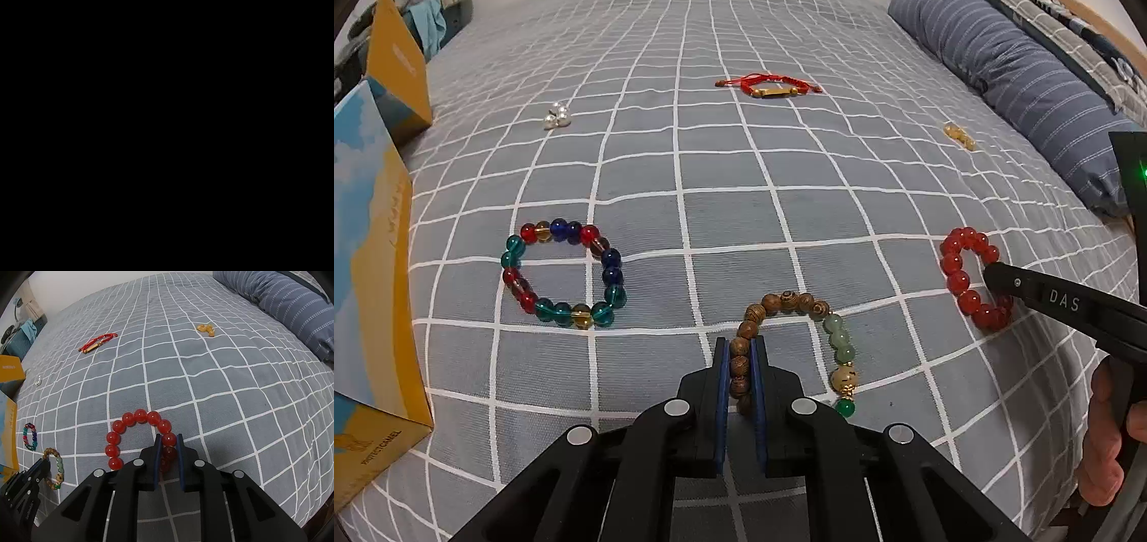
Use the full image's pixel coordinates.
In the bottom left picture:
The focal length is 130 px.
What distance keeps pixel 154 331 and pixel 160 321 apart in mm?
52

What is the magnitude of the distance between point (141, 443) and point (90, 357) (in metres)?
0.20

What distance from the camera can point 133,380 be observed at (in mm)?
154

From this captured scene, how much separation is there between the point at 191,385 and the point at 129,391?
73 millimetres

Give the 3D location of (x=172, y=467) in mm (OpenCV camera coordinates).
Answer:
(2, 55, 108)

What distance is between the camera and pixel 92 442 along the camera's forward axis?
0.395ft

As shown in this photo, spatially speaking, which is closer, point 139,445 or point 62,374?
point 139,445

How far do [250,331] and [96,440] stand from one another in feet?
1.08

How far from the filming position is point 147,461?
78mm

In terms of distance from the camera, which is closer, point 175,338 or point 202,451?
point 202,451

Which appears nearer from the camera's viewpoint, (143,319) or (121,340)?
(121,340)

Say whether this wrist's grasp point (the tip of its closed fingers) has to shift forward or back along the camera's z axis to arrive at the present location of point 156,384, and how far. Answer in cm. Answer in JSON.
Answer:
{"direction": "forward", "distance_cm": 1.9}

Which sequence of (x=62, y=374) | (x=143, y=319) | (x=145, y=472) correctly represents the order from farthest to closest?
1. (x=143, y=319)
2. (x=62, y=374)
3. (x=145, y=472)

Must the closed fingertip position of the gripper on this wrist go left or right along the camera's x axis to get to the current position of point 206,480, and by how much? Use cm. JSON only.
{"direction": "right", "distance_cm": 1.9}

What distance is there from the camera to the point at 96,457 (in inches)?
4.46

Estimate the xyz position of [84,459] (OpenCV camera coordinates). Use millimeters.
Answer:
(-96, 59, 111)

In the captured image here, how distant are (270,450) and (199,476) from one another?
0.312ft

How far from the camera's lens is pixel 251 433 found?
11.3 cm

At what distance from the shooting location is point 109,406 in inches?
5.45

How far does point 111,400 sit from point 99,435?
44 mm

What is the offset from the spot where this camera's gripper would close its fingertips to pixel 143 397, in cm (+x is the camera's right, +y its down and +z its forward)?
(-3.0, -4.7, 1.2)

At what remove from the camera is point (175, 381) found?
148 millimetres

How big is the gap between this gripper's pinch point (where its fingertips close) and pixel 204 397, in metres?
0.06

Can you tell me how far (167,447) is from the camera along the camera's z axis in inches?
4.40

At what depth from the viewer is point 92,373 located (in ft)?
0.56

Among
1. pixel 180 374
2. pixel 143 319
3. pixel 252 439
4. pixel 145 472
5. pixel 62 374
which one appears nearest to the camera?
pixel 145 472

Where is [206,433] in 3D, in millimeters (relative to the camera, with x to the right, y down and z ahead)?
(34, 26, 119)
